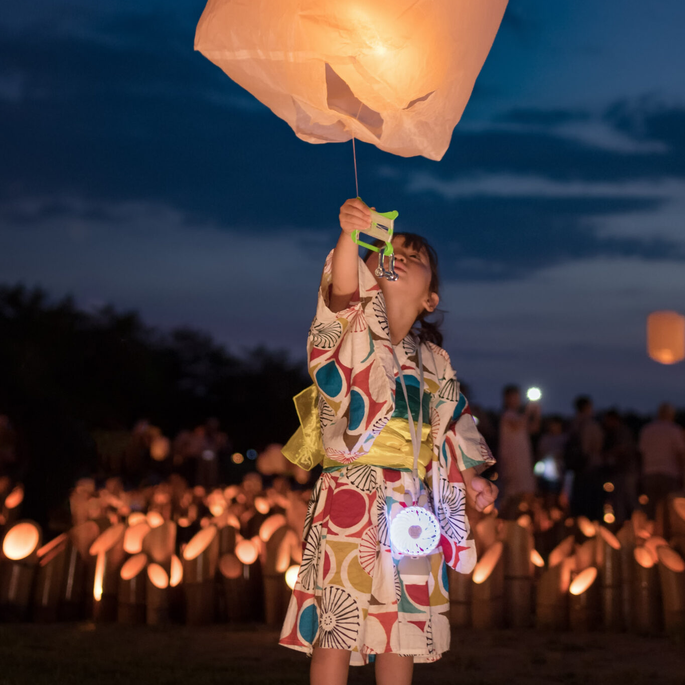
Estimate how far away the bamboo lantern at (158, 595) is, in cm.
636.3
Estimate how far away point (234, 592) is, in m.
6.465
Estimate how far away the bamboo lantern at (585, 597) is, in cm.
632.4
